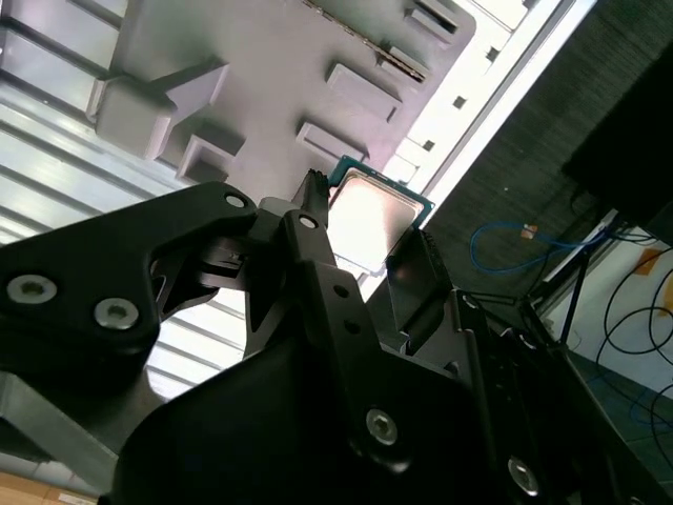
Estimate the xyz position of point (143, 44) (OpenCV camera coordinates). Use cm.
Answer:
(-13.9, -14.8, 29.7)

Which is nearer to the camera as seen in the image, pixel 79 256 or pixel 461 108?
pixel 79 256

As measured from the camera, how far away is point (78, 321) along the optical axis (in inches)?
2.39

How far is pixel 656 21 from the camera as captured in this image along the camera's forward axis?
103.1 centimetres

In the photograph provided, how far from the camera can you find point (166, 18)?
0.29 meters

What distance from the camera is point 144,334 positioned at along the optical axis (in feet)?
0.21

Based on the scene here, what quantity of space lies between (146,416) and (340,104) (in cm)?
28.8

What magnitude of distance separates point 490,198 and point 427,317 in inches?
49.05

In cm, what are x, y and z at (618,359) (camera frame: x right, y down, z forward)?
(98.8, 38.0, 143.6)

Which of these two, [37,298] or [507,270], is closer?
[37,298]

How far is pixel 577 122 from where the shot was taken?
1.16m

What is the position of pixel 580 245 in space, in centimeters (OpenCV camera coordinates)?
(63.4, -1.2, 106.8)

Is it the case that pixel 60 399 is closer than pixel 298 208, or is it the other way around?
pixel 60 399

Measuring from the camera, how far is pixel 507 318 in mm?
1394

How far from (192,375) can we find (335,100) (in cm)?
33.8

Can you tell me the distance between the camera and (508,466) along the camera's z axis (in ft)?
0.22

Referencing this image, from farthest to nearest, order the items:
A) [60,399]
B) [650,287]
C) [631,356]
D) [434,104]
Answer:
[631,356]
[650,287]
[434,104]
[60,399]

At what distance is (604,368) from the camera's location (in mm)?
1498

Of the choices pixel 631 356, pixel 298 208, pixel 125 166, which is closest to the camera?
pixel 298 208

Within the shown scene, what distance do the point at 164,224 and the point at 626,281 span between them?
4.907 ft

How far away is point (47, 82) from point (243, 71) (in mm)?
153

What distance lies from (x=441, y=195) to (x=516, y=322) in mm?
1170

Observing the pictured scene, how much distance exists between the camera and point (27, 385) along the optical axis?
59mm
